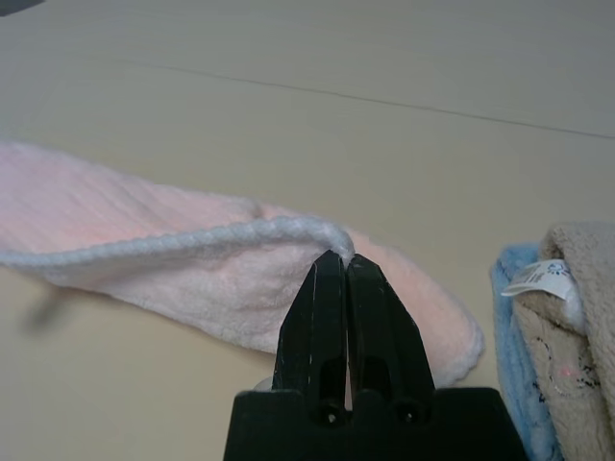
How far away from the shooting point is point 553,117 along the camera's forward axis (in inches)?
15.11

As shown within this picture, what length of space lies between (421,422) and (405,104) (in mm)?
398

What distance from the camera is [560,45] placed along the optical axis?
0.51 metres

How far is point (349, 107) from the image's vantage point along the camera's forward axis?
412 mm

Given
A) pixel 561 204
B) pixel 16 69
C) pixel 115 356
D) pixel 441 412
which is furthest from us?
pixel 16 69

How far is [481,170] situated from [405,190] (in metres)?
0.07

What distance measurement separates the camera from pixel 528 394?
0.567ft

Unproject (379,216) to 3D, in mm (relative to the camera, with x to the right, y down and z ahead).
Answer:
(58, -12, 291)

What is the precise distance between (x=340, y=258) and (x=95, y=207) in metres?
0.20

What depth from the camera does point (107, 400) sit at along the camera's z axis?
0.20 meters

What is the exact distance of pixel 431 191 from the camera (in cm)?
31.1

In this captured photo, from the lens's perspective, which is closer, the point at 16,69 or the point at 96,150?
the point at 96,150

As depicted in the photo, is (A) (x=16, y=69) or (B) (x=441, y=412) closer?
(B) (x=441, y=412)

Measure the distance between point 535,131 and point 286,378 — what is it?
39.4 centimetres

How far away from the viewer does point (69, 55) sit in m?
0.54

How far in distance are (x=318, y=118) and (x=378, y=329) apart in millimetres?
341

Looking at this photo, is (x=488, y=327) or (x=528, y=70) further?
(x=528, y=70)

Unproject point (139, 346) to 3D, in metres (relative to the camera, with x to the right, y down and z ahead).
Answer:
(-0.093, 0.065, 0.217)

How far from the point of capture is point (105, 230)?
23.4 centimetres

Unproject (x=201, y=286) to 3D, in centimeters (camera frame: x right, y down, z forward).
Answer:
(-4.4, 2.4, 16.4)

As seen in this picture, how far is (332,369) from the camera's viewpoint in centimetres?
7.8

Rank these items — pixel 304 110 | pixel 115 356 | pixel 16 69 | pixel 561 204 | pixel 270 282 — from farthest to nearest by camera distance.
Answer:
pixel 16 69, pixel 304 110, pixel 561 204, pixel 115 356, pixel 270 282

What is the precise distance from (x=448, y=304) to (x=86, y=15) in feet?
2.55
